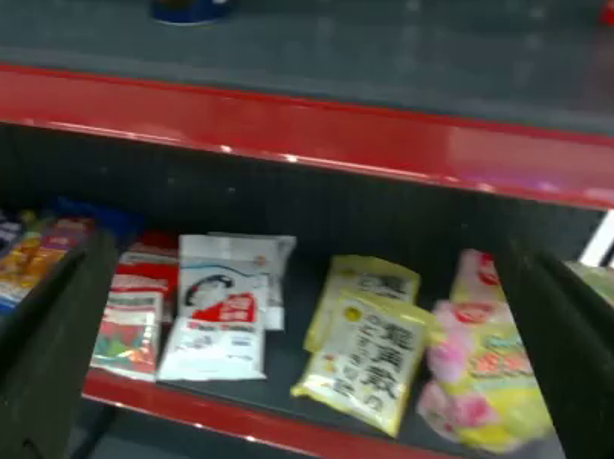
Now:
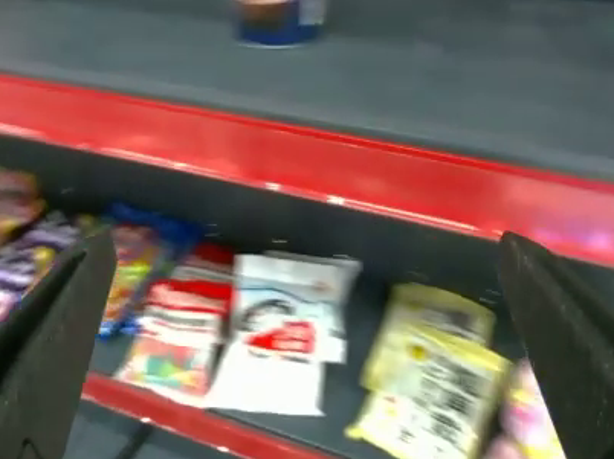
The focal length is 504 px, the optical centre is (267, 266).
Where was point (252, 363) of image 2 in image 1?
[198, 336]
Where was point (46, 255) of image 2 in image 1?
out of view
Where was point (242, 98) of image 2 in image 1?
[156, 67]
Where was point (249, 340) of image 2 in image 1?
[194, 315]
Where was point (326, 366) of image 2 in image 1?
[266, 333]
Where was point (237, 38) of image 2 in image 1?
[155, 18]
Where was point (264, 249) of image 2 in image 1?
[204, 230]
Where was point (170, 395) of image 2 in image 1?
[121, 372]
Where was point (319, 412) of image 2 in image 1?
[262, 375]
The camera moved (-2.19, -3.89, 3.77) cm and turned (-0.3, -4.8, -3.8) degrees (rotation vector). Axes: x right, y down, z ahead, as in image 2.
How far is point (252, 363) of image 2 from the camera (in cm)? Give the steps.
In image 1: (198, 336)
Lens distortion: small
With the camera's turn undone = (198, 336) rotated by (0.3, 4.8, 3.8) degrees = (236, 329)
Disparity in y = 329 - 363 = -34 px
Pixels from centre = 329 - 266 = 63 px
Depth = (focal length × move down - pixels from centre × move ahead) / disparity = (504 × (-3.89) - 63 × 3.77) / (-34) = (-1960.56 - 237.51) / (-34) = -2198.07 / (-34) = 64.6 cm
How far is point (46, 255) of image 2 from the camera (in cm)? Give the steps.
In image 1: out of view, so can't triangulate
Depth by eye ≈ 80.2 cm
